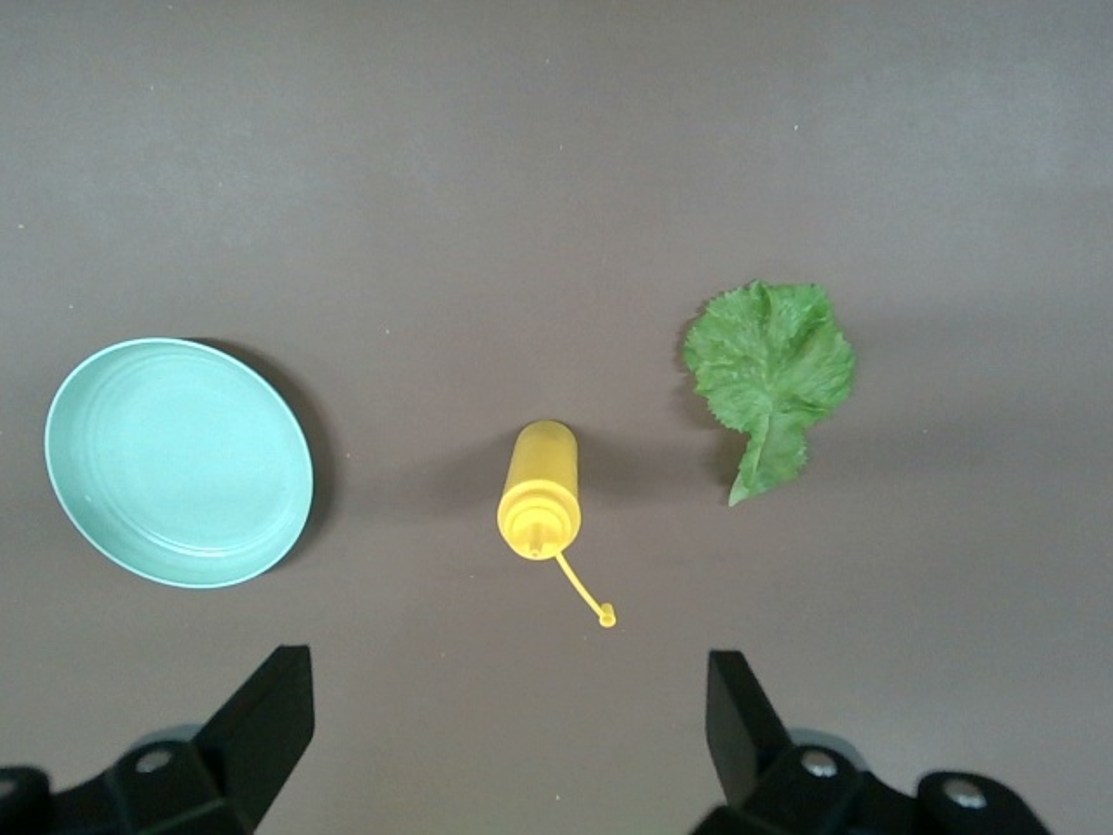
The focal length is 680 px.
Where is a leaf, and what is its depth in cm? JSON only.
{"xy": [767, 352], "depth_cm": 48.2}
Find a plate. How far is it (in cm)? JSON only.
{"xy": [179, 465], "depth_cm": 51.7}
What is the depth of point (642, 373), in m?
0.50
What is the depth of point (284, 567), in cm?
54.8
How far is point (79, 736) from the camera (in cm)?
59.9
